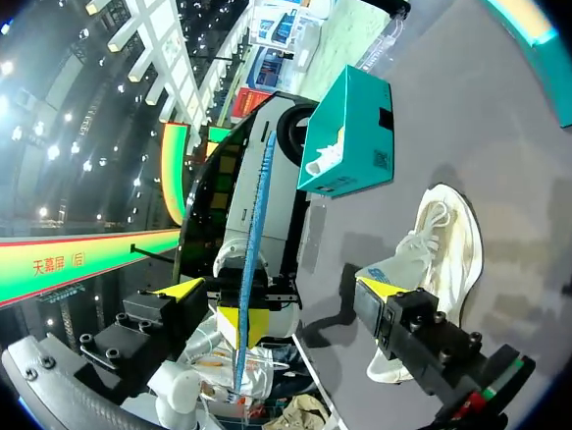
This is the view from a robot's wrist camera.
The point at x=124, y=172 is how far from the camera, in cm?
Roughly 457.8 cm.
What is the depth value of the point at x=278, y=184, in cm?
Roughly 272.8 cm.
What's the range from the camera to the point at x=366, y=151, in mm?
Roughly 416 mm.
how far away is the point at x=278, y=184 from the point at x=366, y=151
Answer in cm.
Roughly 234.4 cm.
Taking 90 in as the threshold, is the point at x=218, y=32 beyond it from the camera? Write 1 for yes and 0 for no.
1
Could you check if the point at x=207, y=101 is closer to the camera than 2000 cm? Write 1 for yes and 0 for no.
1
